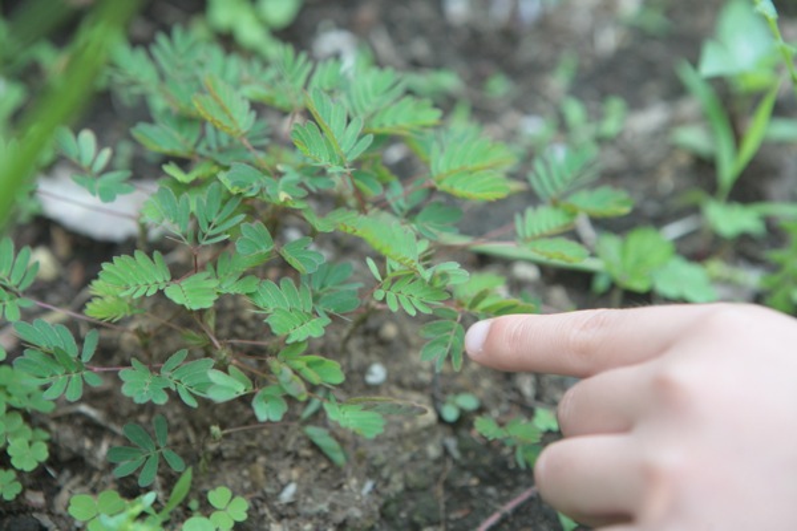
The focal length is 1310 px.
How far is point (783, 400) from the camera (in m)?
0.248
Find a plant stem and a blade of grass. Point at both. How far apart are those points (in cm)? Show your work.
Plant stem: pixel (80, 316), depth: about 29.9 cm
Blade of grass: pixel (715, 126), depth: about 41.5 cm
Offset in the image plane: about 18.2 cm
Depth offset = 41.5 - 29.9 = 11.6 cm
Distance = sqrt(offset in the image plane^2 + depth offset^2) = sqrt(18.2^2 + 11.6^2) = 21.6 cm
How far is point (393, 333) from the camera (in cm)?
34.6
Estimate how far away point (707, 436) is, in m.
0.245
